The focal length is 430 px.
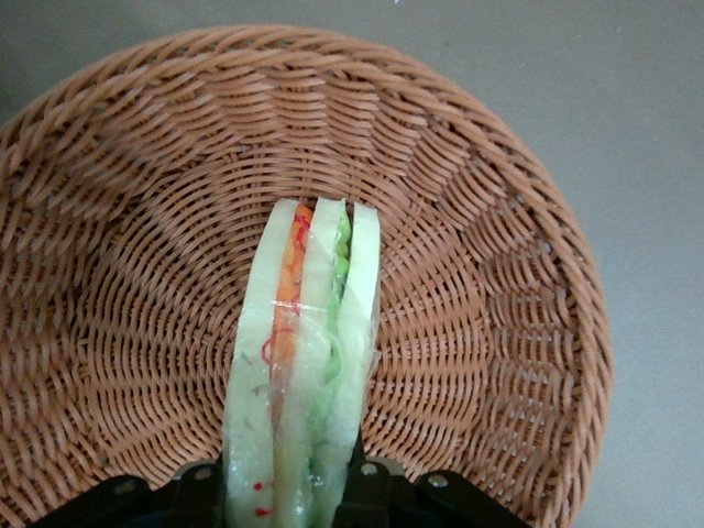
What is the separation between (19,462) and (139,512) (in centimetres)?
14.1

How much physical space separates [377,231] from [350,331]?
0.046 meters

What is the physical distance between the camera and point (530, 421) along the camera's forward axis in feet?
0.679

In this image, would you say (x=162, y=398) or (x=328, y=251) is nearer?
(x=328, y=251)

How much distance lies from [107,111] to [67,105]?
13 millimetres

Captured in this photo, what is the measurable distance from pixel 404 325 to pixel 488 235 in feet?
0.200

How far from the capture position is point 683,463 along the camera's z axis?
0.251 metres

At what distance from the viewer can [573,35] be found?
0.740ft

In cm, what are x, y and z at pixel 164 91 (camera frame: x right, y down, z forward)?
(-7.7, -7.2, 17.2)

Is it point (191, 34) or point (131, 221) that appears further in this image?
point (131, 221)

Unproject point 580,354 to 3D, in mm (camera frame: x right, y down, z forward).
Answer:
(101, 38, 189)

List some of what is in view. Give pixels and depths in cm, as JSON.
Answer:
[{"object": "sandwich", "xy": [314, 330], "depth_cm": 14.5}, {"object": "basket", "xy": [132, 276], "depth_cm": 21.2}]

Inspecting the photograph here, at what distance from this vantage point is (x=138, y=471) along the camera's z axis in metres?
0.215

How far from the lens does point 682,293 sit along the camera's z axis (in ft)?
0.792

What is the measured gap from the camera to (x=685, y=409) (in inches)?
9.77

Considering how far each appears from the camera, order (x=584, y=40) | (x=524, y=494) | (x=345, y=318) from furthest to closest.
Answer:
1. (x=584, y=40)
2. (x=524, y=494)
3. (x=345, y=318)

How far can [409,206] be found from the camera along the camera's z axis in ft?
0.718

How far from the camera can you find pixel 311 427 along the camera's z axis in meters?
0.135
